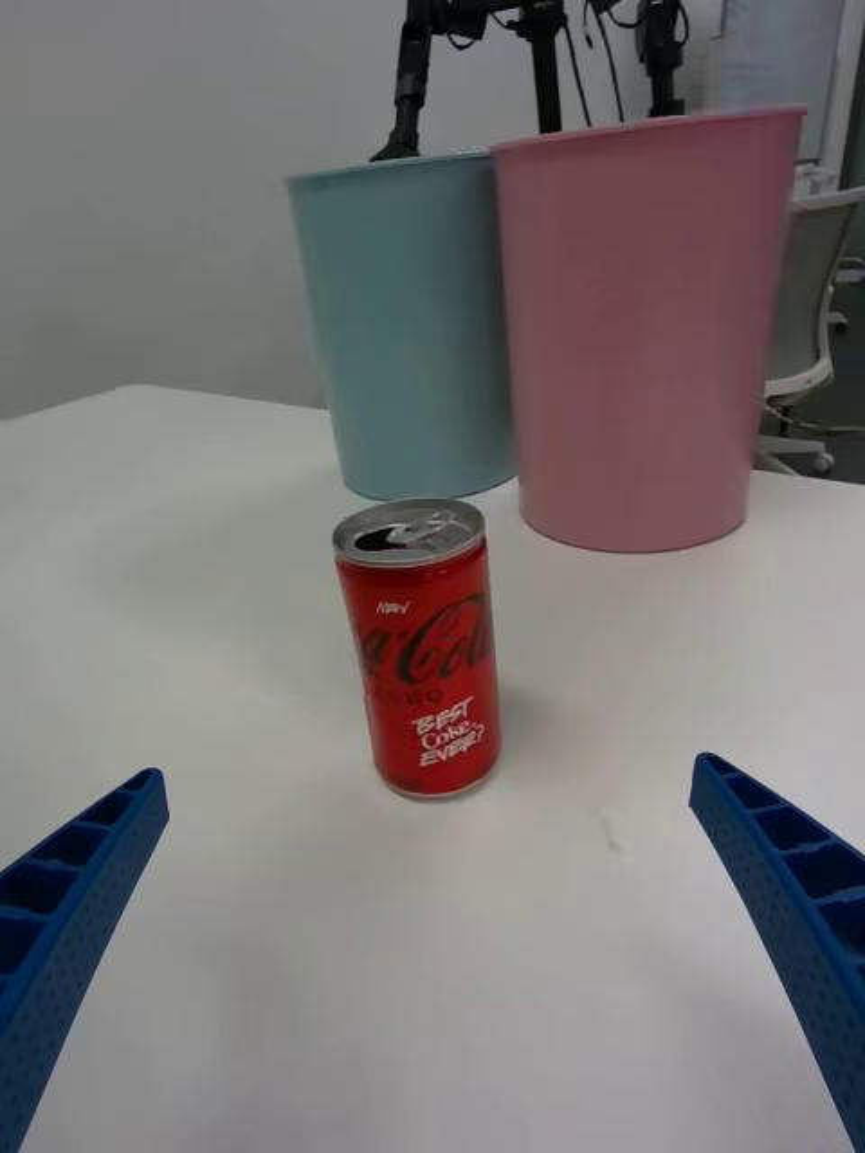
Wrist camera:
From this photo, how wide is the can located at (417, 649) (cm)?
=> Approximately 4.7 cm.
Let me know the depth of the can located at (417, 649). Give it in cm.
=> Approximately 23.3 cm.
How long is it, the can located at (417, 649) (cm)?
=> Approximately 11.0 cm.
